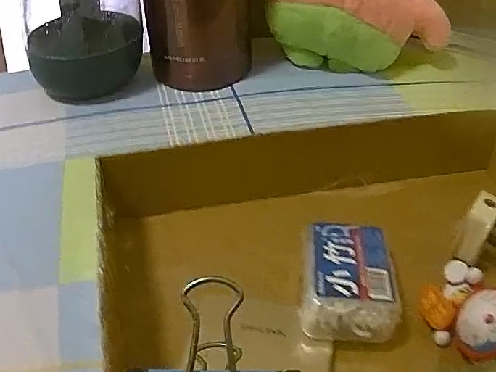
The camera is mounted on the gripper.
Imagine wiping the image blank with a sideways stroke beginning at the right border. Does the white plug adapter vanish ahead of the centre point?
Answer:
yes
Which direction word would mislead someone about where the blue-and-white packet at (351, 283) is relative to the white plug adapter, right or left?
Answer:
right
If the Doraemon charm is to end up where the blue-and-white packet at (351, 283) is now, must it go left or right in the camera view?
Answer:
left
